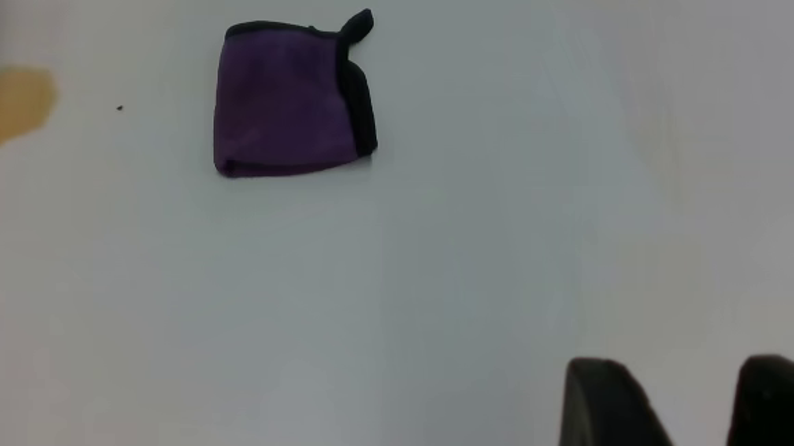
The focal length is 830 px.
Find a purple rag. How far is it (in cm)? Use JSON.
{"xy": [293, 100], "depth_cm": 57.7}
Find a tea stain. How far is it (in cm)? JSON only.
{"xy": [14, 103], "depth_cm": 59.4}
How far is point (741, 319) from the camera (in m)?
0.51
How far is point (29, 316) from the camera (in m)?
0.51
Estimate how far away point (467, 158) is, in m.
0.57
